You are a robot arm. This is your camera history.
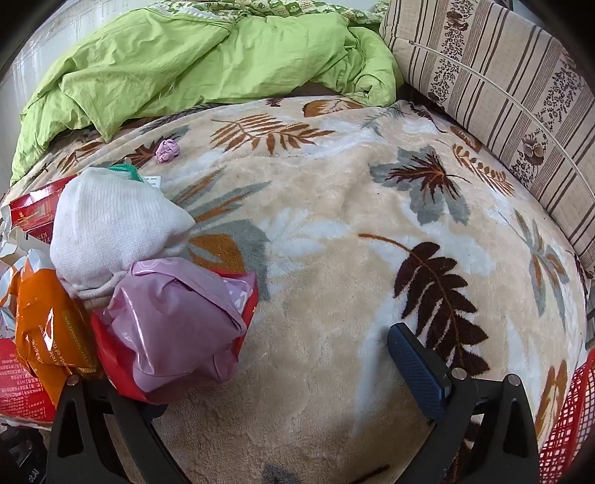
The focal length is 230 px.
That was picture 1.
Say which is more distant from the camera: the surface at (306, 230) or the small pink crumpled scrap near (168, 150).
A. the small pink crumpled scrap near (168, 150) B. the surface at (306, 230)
A
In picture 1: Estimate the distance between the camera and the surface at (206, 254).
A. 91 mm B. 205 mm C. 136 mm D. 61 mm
C
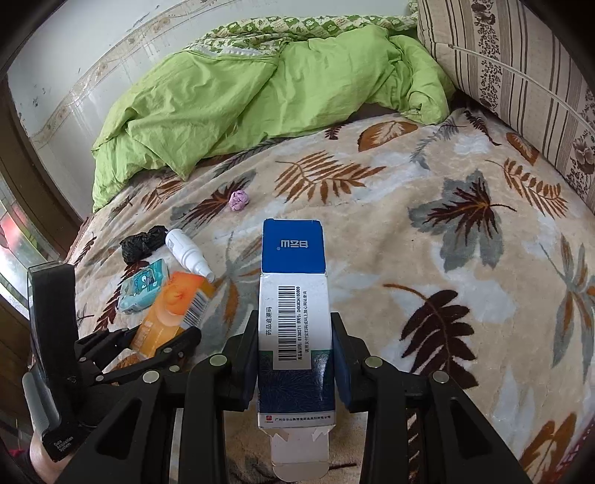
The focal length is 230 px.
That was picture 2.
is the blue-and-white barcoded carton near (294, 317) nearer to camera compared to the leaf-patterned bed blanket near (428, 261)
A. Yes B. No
A
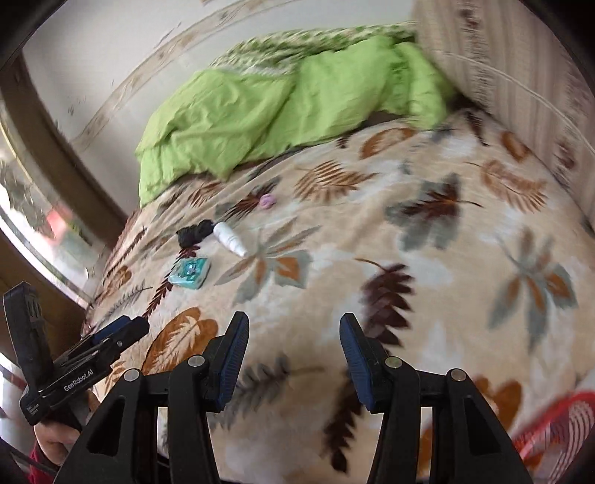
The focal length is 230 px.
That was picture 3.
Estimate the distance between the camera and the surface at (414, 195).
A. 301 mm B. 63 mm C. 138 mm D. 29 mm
A
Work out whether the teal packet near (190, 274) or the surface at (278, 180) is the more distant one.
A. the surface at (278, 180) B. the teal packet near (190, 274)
A
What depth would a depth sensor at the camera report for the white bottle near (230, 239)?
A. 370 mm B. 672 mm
A
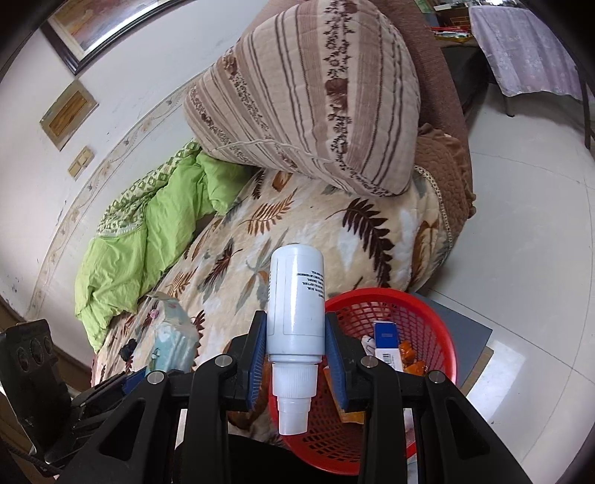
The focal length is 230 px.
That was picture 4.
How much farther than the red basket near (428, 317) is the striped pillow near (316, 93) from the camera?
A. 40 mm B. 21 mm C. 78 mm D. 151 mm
A
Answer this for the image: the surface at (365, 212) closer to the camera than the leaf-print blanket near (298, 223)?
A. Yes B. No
A
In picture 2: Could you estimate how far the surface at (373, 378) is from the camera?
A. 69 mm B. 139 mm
A
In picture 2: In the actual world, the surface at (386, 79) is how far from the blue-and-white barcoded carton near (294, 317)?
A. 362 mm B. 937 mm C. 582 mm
C
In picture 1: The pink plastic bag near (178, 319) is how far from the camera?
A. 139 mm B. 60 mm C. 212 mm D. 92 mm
B
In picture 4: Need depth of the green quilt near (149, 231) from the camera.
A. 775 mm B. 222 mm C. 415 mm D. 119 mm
A
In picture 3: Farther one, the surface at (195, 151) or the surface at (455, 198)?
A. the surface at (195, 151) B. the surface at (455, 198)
A
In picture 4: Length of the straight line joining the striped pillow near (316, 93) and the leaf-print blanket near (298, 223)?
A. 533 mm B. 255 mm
B
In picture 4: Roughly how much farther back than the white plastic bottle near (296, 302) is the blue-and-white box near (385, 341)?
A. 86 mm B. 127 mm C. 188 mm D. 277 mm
B
